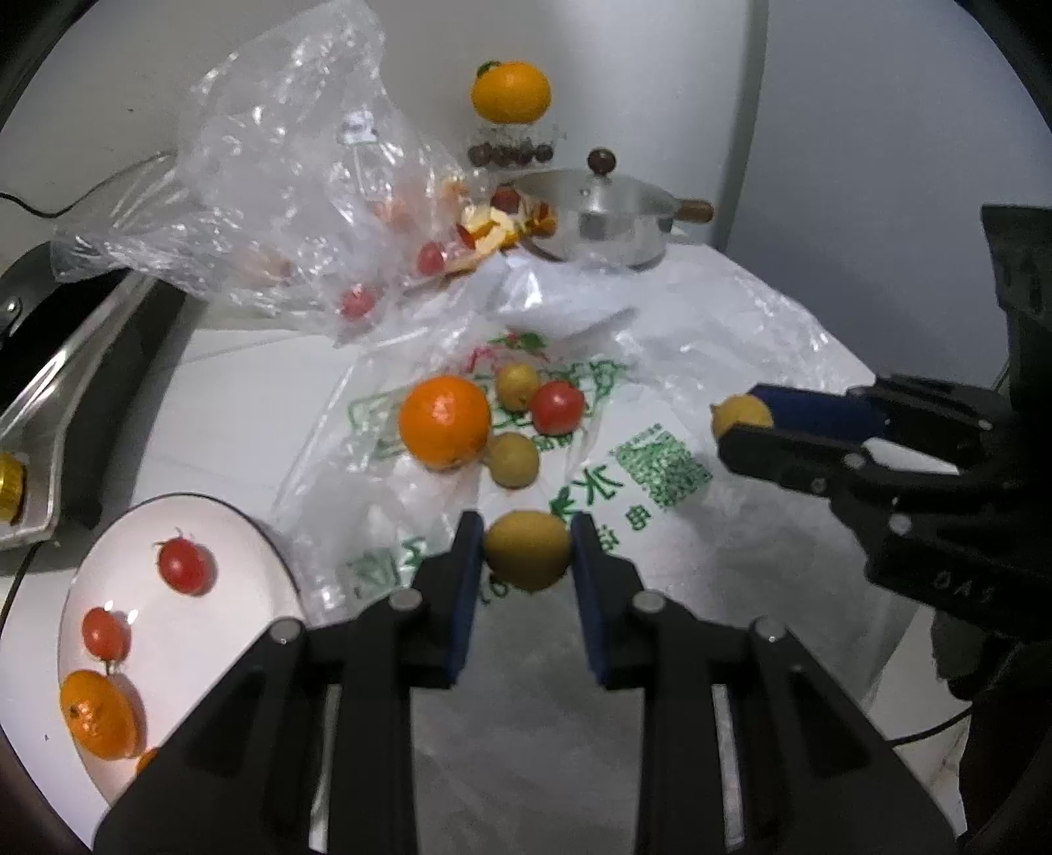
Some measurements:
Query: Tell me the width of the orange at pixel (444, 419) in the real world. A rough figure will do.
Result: 4cm.
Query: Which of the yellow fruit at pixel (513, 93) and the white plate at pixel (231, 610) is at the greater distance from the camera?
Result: The yellow fruit.
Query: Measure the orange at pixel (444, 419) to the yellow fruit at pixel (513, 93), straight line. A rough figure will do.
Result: 42cm.
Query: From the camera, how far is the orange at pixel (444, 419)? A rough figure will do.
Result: 17cm.
